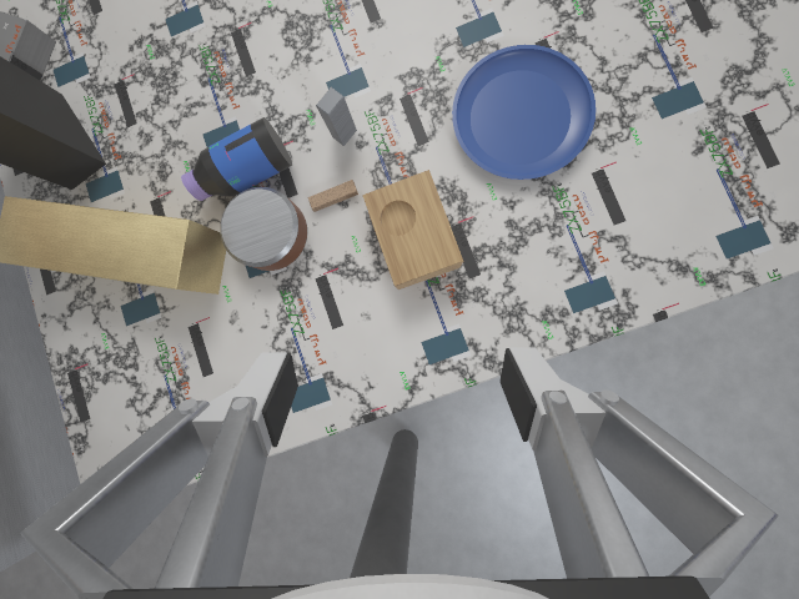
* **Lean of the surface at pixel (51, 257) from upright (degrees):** 90 deg
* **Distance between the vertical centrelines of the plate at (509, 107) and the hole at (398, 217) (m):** 0.174 m
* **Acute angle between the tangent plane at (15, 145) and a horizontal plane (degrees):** 90 deg
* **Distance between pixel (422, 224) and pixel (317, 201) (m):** 0.125 m
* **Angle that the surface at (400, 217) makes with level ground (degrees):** 0 deg
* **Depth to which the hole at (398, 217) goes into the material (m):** 0.007 m
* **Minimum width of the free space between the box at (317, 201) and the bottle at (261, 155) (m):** 0.037 m
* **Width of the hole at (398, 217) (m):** 0.035 m
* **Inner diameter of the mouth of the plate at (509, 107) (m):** 0.137 m
